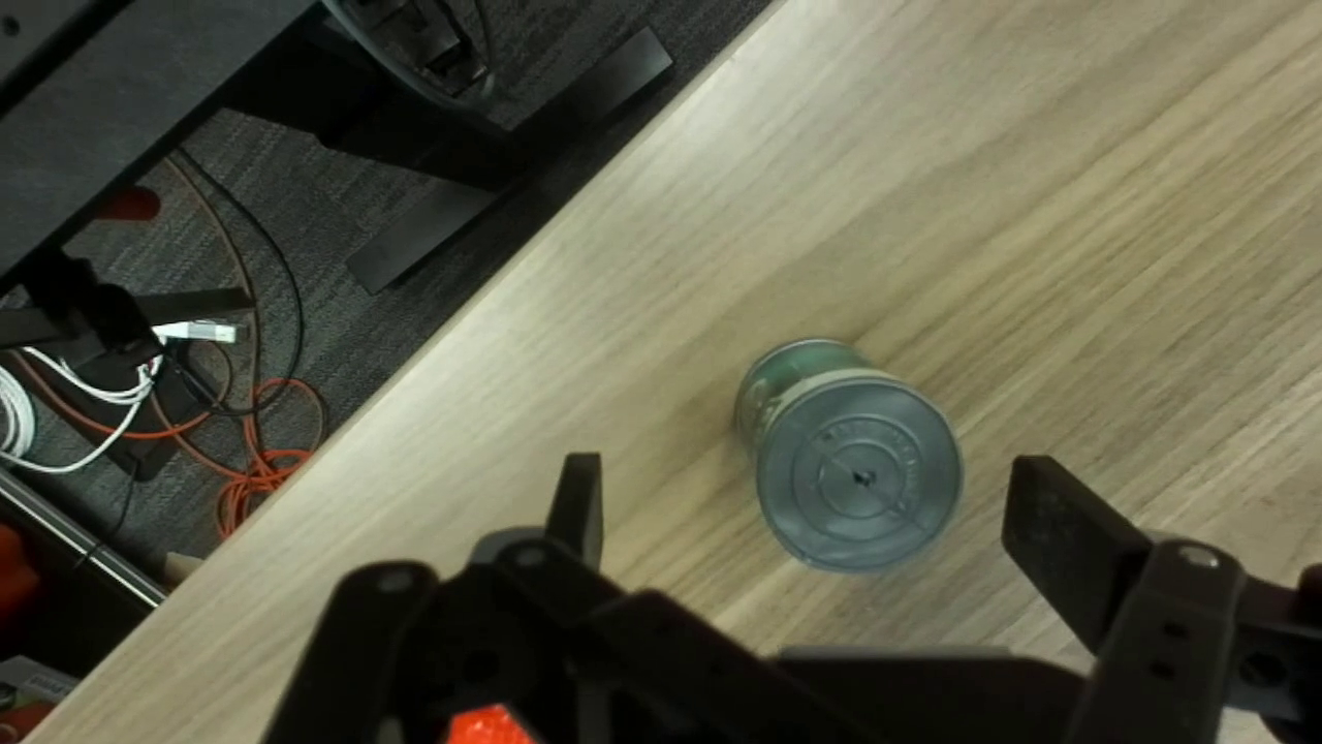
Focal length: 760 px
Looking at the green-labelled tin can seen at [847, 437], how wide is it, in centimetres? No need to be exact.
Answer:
Approximately 4 centimetres.
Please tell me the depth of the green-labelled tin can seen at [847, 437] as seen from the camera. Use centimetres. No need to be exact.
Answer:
Its depth is about 16 centimetres.
